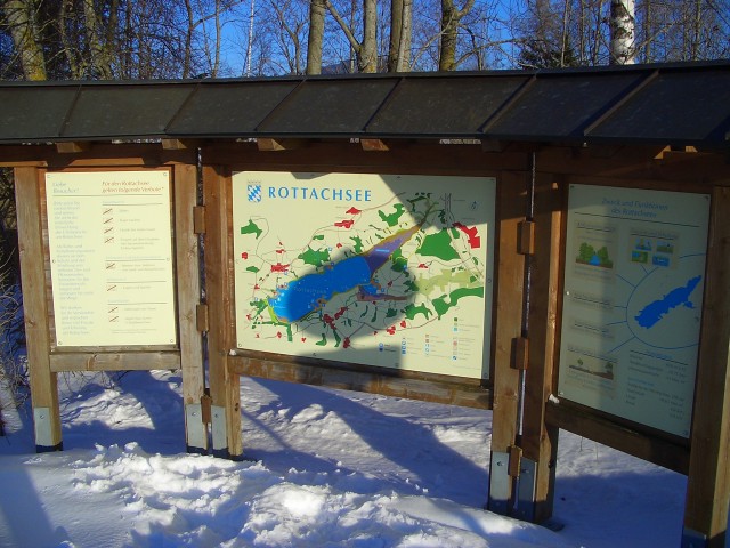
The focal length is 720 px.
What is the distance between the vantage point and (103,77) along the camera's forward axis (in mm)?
10547

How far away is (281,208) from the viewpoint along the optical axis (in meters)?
4.94

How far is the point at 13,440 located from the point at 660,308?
5.69 m

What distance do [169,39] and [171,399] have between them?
20.8 feet

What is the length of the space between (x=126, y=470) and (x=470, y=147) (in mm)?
3007

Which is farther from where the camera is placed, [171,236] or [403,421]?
[403,421]

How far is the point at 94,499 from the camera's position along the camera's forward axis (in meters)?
4.23

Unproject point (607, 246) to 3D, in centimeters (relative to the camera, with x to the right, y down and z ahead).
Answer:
(133, -15, 393)

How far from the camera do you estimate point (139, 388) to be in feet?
26.1

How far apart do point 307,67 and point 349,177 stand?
7.41 meters

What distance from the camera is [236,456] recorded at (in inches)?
216

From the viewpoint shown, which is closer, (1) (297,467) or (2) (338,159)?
(2) (338,159)

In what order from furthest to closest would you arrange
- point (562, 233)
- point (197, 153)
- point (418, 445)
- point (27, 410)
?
point (27, 410) → point (418, 445) → point (197, 153) → point (562, 233)

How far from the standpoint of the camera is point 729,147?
115 inches

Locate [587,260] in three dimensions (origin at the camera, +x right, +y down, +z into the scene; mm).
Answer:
(1255, -74, 4031)

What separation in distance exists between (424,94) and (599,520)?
9.88 ft

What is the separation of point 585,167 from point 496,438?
178 centimetres

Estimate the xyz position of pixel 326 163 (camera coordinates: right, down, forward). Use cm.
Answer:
(-25, -73, 473)

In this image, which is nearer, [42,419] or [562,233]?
[562,233]

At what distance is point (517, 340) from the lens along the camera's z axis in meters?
4.33

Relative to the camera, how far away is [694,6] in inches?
641

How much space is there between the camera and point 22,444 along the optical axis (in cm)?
640

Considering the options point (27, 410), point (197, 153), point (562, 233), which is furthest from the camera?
point (27, 410)
